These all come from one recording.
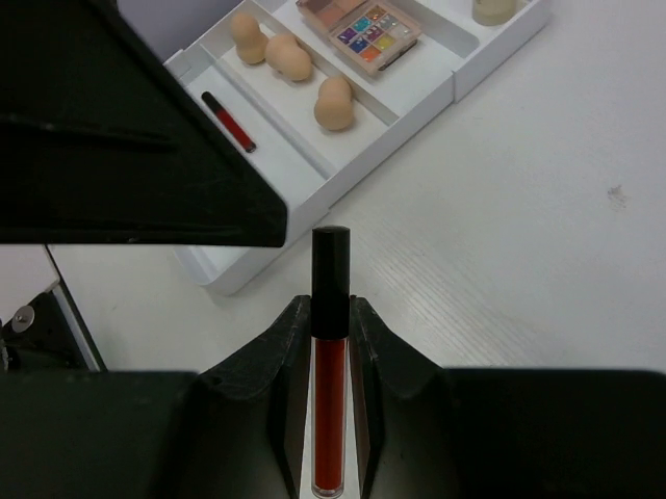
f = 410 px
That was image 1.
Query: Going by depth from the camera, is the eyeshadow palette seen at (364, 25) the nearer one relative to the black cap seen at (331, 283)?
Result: no
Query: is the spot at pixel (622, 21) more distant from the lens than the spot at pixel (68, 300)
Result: no
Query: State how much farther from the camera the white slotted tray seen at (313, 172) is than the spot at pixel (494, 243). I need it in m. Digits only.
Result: 0.066
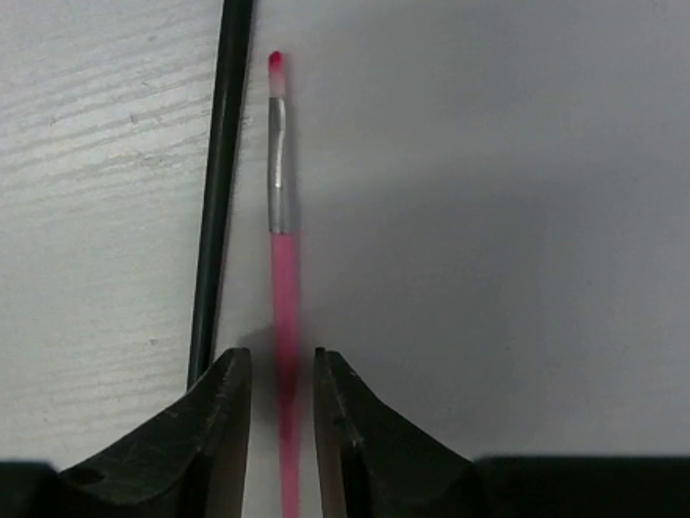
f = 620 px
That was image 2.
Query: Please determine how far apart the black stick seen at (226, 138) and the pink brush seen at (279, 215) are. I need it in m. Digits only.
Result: 0.021
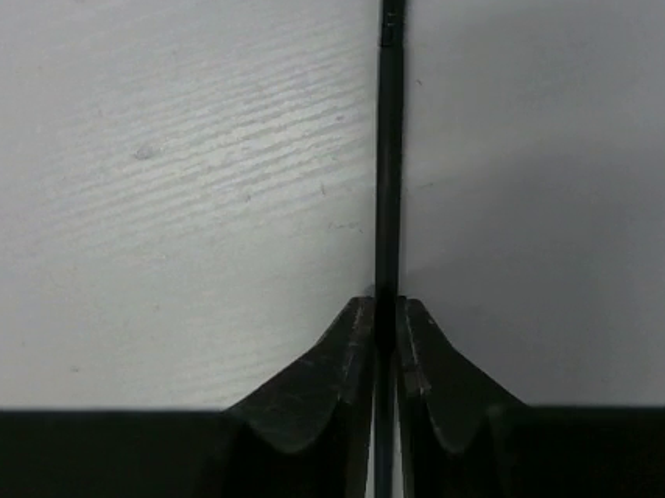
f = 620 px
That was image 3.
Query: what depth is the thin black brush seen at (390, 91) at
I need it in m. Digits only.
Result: 0.138
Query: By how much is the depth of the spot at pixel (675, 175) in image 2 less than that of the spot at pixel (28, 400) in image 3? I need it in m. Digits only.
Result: 0.026
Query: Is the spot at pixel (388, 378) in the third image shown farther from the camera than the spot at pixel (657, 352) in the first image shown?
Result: no
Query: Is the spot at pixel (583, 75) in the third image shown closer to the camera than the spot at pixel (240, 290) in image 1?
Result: yes
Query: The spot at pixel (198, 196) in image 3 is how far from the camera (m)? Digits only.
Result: 0.151
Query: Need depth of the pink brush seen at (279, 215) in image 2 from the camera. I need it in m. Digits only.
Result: 0.140
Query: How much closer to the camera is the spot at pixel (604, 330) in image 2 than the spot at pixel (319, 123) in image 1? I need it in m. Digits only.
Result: 0.249
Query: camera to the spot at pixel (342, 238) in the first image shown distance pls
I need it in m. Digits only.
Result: 0.139
